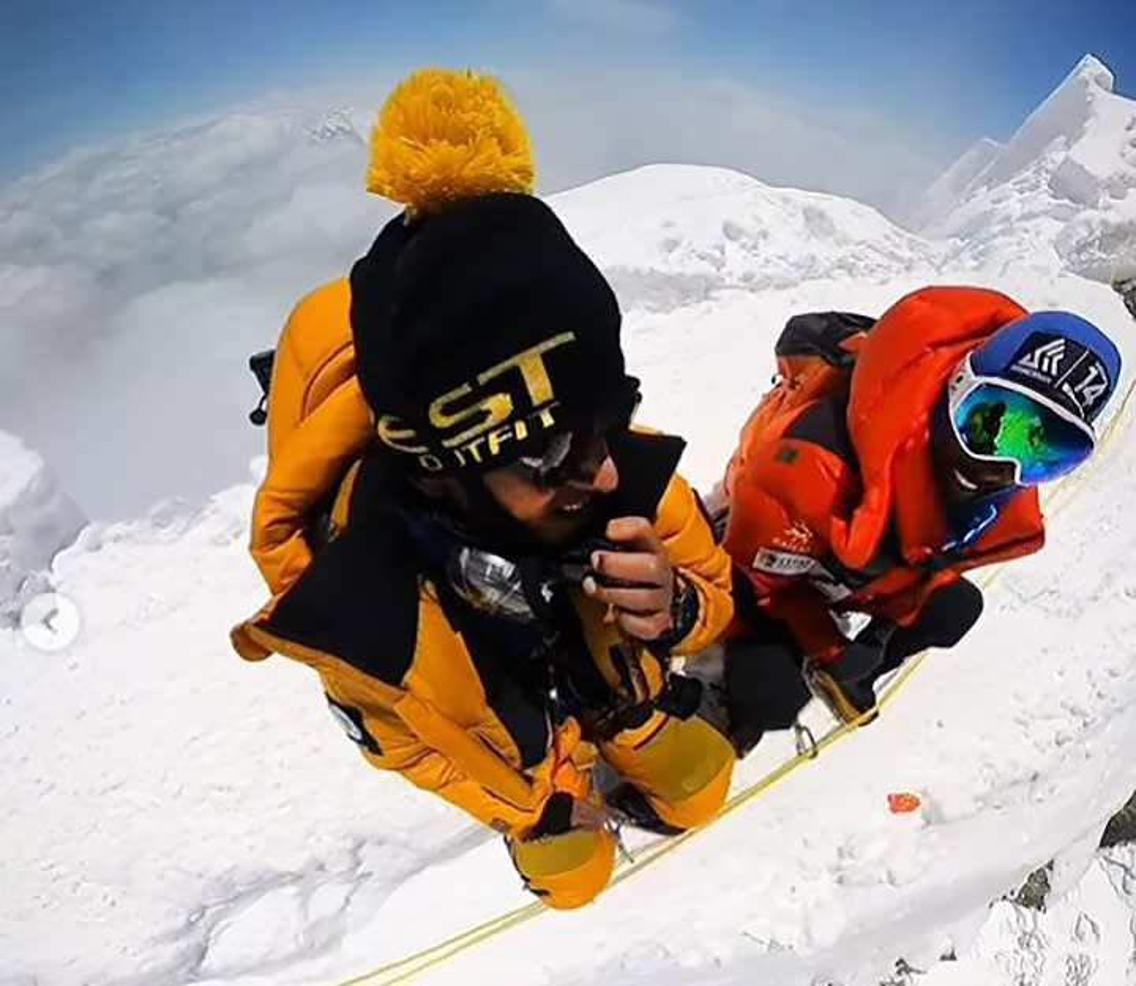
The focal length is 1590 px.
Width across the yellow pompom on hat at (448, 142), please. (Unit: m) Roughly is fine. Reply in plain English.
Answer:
The span of the yellow pompom on hat at (448, 142) from edge to edge is 0.13 metres.
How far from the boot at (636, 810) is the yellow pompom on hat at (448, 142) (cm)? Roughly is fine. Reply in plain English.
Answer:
Measured in 3D, the distance from the yellow pompom on hat at (448, 142) to the boot at (636, 810) is 121 centimetres.
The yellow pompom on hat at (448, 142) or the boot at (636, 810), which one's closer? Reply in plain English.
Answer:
Of the yellow pompom on hat at (448, 142) and the boot at (636, 810), the one nearer the lens is the yellow pompom on hat.
